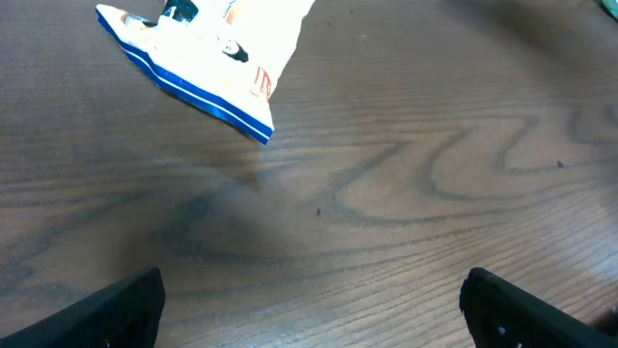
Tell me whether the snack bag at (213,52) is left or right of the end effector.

Left.

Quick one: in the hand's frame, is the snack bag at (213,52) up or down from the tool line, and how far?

55 mm up.

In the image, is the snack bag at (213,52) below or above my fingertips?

Above.

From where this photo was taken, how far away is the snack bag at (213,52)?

Roughly 188 mm.

